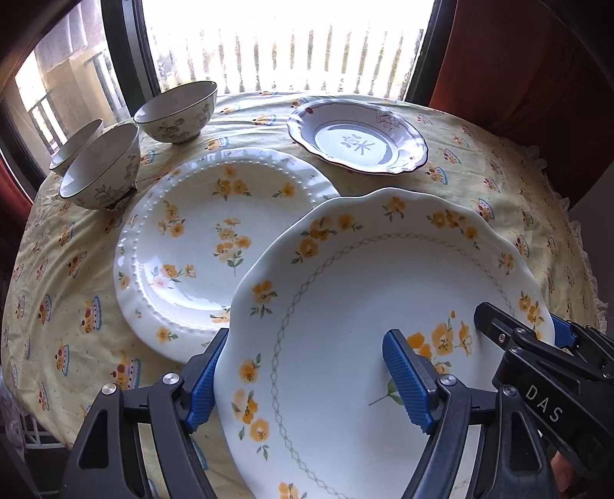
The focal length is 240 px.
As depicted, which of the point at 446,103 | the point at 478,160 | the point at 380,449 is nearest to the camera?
the point at 380,449

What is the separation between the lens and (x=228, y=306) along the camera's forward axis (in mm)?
174

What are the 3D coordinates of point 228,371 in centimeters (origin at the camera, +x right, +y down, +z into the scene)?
(-3.4, 4.3, 8.9)

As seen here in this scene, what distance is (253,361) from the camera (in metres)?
0.10

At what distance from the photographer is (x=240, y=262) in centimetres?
19.5

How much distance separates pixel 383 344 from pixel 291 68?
2.13 m

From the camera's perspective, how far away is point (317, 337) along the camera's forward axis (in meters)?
0.12

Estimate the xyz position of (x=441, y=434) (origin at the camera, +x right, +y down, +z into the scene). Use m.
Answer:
(0.040, 0.051, 0.051)

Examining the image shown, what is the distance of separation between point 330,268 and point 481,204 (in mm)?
274

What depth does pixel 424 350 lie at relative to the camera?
0.12 m

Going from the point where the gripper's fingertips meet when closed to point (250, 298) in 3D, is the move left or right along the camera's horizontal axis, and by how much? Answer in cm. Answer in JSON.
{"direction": "left", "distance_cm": 2.6}

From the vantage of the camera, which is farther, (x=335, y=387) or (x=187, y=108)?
(x=187, y=108)

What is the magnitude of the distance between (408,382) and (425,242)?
88mm

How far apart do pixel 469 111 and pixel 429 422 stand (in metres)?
0.60

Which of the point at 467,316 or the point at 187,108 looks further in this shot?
the point at 187,108

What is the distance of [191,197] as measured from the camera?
209 millimetres

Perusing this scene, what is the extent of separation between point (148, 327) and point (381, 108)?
0.39 metres

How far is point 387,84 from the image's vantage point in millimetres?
1522

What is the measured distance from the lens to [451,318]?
12.9cm

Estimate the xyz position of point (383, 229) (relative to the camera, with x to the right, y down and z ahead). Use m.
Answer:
(0.044, -0.023, 0.133)

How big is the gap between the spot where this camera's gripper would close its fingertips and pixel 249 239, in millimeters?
109

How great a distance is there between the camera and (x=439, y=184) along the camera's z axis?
0.867 ft

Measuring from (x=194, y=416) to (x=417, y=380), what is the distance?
8.6cm

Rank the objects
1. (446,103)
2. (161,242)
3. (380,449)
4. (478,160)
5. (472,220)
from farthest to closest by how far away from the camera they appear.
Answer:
(446,103) > (478,160) > (161,242) > (472,220) > (380,449)

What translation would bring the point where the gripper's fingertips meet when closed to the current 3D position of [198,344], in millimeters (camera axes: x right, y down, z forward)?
(-74, 16, 9)

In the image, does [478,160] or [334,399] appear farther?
[478,160]

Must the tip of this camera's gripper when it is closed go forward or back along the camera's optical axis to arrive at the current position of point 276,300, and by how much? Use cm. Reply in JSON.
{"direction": "back", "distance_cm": 2.0}
